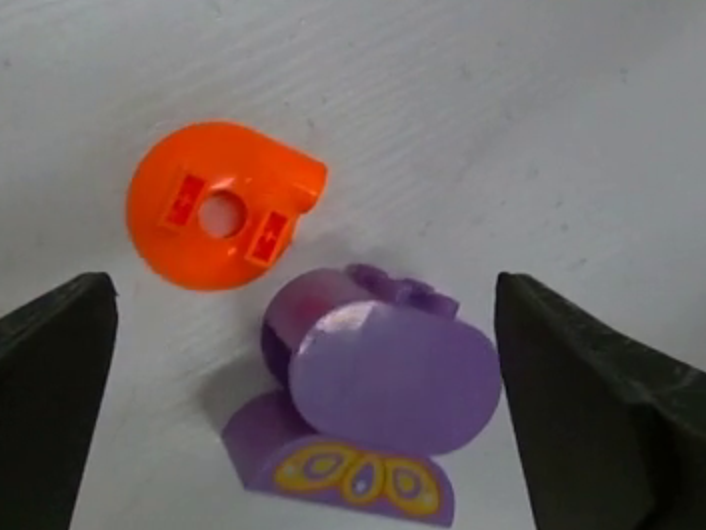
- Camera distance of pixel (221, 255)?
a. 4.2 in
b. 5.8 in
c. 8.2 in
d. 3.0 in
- c
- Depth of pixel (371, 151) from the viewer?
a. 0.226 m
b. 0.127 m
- a
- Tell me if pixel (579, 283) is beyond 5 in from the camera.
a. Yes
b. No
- a
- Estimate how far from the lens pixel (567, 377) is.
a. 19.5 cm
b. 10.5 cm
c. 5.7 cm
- b
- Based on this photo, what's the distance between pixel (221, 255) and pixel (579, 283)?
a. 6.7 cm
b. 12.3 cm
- b
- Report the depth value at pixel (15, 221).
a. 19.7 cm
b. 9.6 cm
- a
